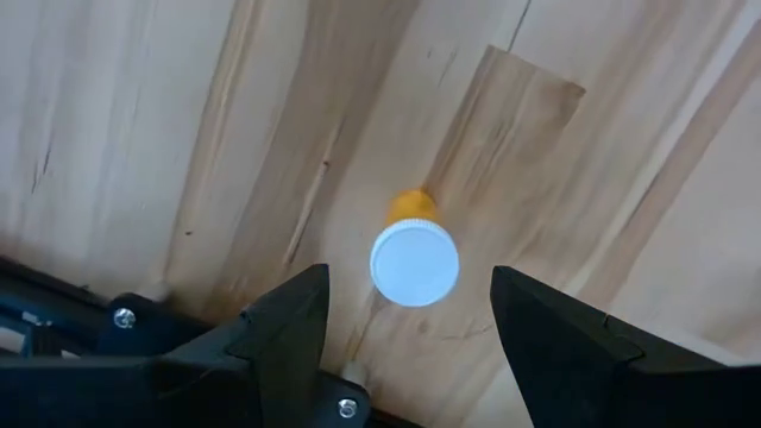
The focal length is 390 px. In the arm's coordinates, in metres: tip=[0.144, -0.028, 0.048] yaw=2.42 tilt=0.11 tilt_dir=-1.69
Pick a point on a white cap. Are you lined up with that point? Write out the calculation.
White cap: pixel (414, 262)
Going straight down, the gripper lands at: (417, 258)
Offset right in the image ≈ -0.002 m
Offset up in the image ≈ -0.001 m
Image right, in the arm's axes = (cos(yaw), sin(yaw)) = (cos(2.42), sin(2.42)) = (-0.751, 0.661)
Image up, in the arm's axes = (-sin(yaw), cos(yaw)) = (-0.661, -0.751)
Move = offset right * image right + offset up * image up = -0.002 * (-0.751, 0.661) + (-0.001) * (-0.661, -0.751) = (0.002, -0.001) m
Goal = tip + move = (0.144, -0.028) + (0.002, -0.001) = (0.146, -0.029) m
Length of the move = sqrt(0.002^2 + (-0.001)^2) = 0.002 m
Lined up (within 0.02 m)? 0.002 < 0.02, so yes
